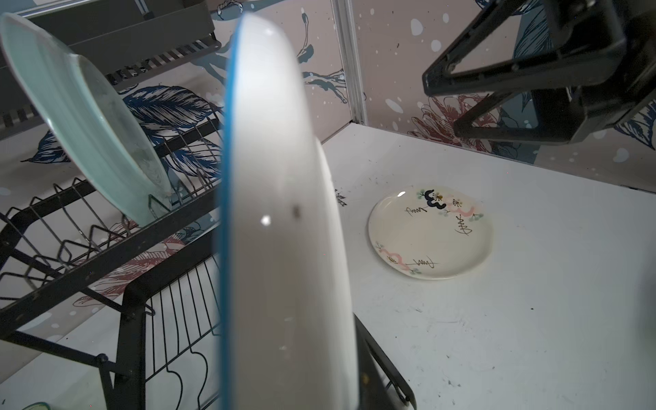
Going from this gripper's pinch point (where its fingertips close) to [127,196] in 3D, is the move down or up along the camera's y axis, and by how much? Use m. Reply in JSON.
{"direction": "up", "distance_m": 0.054}

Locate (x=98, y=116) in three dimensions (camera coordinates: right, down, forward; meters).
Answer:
(-0.176, -0.060, 0.178)

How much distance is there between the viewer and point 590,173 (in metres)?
0.453

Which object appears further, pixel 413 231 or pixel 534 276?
pixel 413 231

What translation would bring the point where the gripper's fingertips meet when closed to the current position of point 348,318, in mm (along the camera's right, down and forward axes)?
(8, -15, -20)

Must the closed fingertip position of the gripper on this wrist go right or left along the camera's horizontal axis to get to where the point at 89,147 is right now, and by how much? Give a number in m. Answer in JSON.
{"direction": "left", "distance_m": 0.168}

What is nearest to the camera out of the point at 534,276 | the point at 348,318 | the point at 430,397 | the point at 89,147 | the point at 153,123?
the point at 348,318

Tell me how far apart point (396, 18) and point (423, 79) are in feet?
1.765

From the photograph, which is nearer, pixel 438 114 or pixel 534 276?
pixel 534 276

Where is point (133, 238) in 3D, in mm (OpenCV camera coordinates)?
(-151, 28, 179)

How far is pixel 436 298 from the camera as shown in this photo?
0.335 m

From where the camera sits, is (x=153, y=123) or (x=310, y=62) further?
(x=310, y=62)

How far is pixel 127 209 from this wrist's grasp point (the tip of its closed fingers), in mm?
192

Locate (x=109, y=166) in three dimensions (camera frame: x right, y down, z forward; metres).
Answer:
(-0.165, -0.024, 0.175)

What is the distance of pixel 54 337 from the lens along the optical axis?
0.474 m

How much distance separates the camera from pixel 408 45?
0.569 metres

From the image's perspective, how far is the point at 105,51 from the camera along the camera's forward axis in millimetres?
286

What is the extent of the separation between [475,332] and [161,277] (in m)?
0.516

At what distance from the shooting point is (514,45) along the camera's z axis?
0.427 m

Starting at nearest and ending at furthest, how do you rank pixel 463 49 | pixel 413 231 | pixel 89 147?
pixel 463 49 < pixel 89 147 < pixel 413 231

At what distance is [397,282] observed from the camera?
366 millimetres

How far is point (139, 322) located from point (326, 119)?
660 millimetres

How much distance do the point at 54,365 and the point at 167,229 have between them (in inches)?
19.19

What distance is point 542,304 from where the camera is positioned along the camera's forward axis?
0.981 feet

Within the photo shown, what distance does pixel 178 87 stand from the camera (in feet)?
1.597

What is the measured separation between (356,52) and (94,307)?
890 millimetres

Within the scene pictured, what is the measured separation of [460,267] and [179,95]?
24.31 inches
